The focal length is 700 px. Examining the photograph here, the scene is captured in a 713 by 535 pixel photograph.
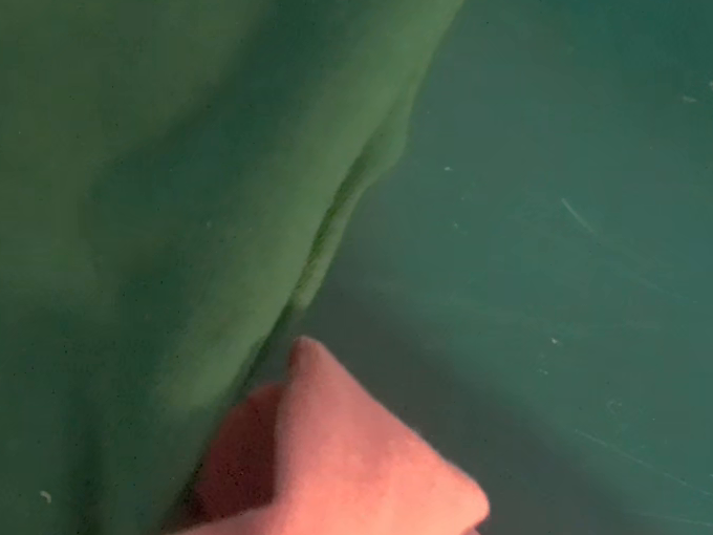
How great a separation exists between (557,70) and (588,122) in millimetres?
18

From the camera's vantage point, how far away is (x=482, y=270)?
21.2cm

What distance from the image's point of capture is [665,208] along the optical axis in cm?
24.6

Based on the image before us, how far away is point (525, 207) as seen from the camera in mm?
218

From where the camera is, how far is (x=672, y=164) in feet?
0.807

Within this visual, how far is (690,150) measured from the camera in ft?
0.818

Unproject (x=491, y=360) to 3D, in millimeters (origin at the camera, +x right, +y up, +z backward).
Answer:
(34, -25, -217)

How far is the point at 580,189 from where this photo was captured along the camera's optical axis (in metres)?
0.228

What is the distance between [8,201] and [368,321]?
0.115 m

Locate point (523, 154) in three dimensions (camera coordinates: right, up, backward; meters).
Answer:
(0.042, 0.028, -0.216)

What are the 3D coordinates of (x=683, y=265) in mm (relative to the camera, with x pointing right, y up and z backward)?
(93, 0, -253)

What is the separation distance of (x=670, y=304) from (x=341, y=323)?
0.114 meters

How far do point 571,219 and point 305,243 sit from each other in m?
0.133

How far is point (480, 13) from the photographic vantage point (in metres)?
0.204

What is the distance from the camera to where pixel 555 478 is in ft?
0.767

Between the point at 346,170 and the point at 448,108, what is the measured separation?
9.5 cm

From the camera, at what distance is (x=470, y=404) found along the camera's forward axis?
0.214 m
